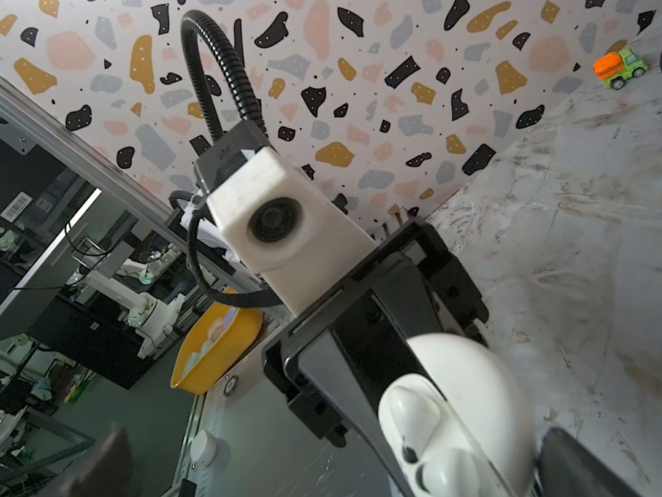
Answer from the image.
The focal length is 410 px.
**In this picture, how far from the camera is pixel column 328, row 84?
[A] 117.3 centimetres
[B] 221.9 centimetres
[C] 62.0 centimetres
[D] 419.7 centimetres**
C

**Distance of pixel column 399, row 442 relative to pixel column 328, row 84?
[A] 14.3 centimetres
[B] 57.7 centimetres
[C] 28.7 centimetres**
B

**Measure how far pixel column 602, row 427 and pixel column 419, row 245 are from each other.
[A] 11.4 centimetres
[B] 24.9 centimetres
[C] 54.0 centimetres**
B

**Pixel column 450, row 170: less than 45 centimetres from camera?
[A] No
[B] Yes**
A

